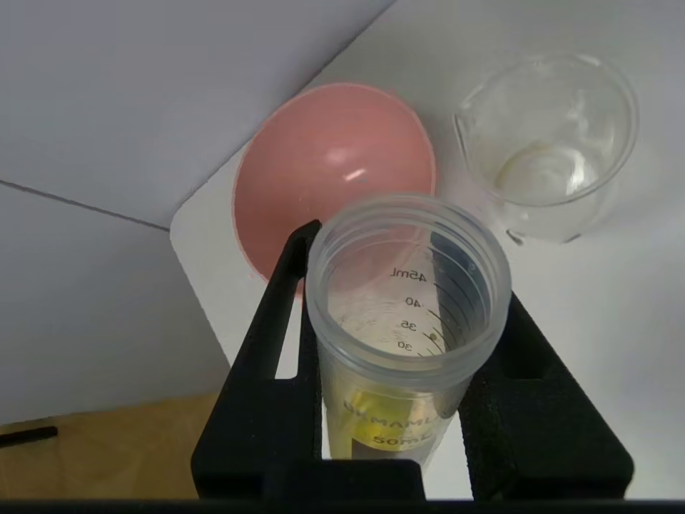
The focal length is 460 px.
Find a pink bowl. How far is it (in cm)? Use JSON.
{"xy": [340, 150], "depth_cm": 35.9}
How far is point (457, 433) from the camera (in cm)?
31.7
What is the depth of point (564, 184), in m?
0.313
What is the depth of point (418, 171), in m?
0.314
